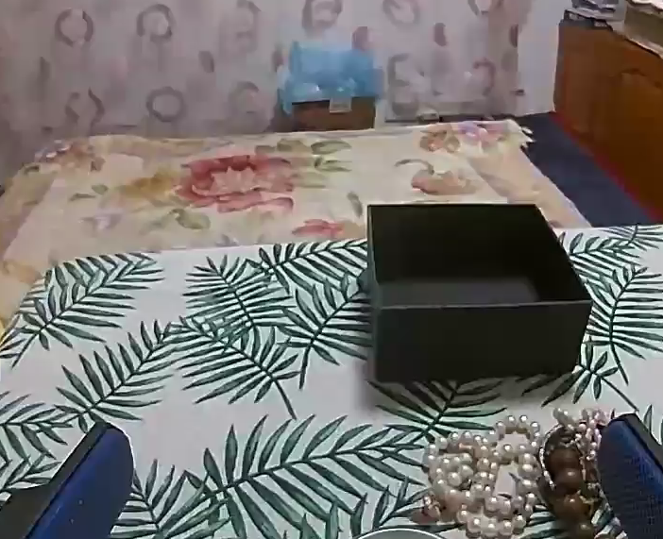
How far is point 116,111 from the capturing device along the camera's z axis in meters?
2.081

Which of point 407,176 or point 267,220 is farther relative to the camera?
point 407,176

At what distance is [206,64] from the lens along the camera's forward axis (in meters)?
2.056

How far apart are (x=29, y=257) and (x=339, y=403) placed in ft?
2.667

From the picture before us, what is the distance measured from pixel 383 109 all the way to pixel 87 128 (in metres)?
1.179

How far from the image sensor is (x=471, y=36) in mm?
2109

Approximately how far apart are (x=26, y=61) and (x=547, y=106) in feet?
7.070

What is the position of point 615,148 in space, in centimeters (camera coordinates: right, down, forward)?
(104.3, -44.7, 193.3)

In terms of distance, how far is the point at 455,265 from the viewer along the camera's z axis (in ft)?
1.410

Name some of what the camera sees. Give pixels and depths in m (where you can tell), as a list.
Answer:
- brown wooden bead bracelet (576,495)
- floral blanket (275,176): 1.308 m
- pearl strand (485,473)
- open black box (475,295)

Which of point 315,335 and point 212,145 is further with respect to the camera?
point 212,145

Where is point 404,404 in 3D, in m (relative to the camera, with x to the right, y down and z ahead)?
(0.042, 0.078, 0.328)

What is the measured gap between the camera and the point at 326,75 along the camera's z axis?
6.834ft

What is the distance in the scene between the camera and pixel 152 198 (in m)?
1.224

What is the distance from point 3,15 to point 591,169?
81.91 inches

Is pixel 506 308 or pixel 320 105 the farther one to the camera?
pixel 320 105

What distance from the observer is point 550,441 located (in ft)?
0.924

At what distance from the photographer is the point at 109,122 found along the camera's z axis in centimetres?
209.6
